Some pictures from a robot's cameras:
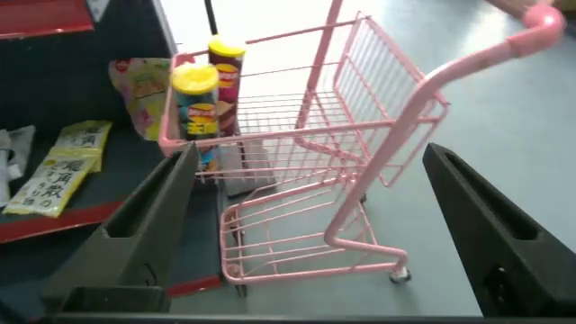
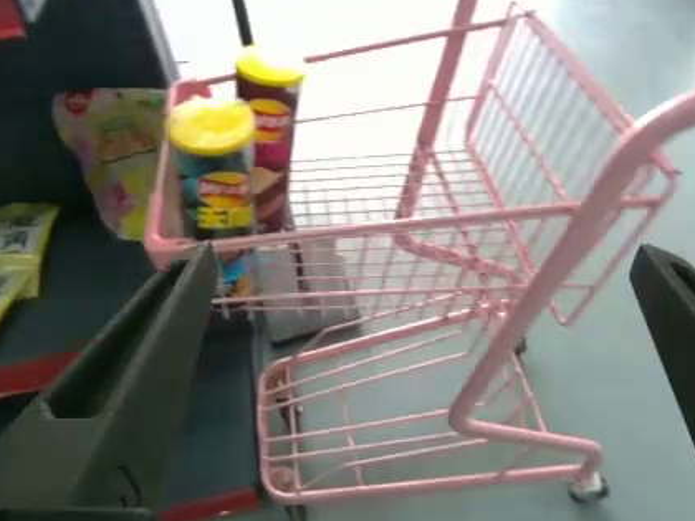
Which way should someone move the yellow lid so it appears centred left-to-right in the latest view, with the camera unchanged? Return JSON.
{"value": "right"}
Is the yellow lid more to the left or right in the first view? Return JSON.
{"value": "left"}
